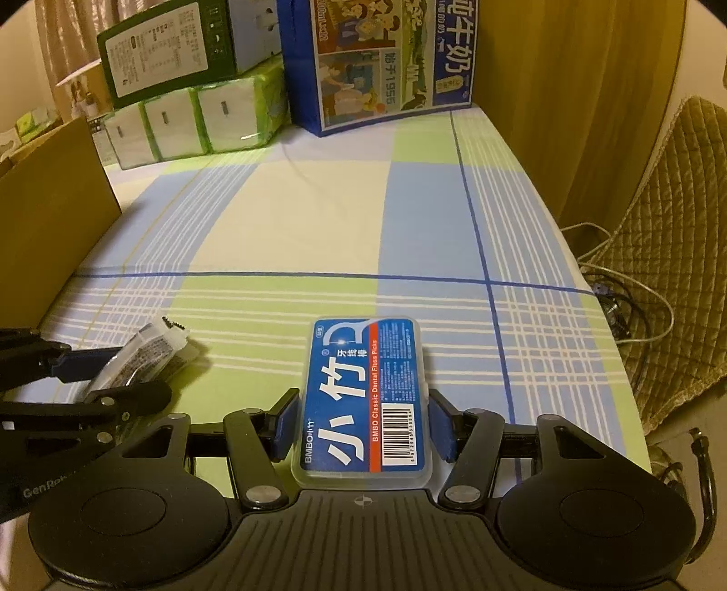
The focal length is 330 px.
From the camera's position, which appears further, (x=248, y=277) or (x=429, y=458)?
(x=248, y=277)

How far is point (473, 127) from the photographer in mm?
405

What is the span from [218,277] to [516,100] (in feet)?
1.919

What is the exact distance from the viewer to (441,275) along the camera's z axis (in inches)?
8.92

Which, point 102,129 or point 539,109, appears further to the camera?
point 539,109

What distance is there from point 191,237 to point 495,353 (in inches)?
10.12

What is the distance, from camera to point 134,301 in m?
0.220

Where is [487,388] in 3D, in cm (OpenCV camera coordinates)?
(6.8, 4.0, 17.4)

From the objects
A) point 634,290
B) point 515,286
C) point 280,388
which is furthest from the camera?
point 634,290

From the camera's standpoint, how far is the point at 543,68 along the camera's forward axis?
42.2 centimetres

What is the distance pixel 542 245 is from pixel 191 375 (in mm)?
273

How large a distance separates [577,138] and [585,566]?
74.7 cm

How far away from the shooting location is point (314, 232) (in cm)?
25.9

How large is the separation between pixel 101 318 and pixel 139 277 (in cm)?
4.8

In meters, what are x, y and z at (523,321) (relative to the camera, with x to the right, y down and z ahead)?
(0.103, 0.004, 0.201)

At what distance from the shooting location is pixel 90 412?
0.106 meters

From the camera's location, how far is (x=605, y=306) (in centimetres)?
58.2

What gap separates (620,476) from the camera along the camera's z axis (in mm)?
51

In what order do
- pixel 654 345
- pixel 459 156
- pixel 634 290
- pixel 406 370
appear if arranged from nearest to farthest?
1. pixel 406 370
2. pixel 459 156
3. pixel 654 345
4. pixel 634 290

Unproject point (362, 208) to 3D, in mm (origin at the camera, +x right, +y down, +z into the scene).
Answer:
(0, -89, 277)

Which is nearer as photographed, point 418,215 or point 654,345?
point 418,215

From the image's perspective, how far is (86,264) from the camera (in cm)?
25.4
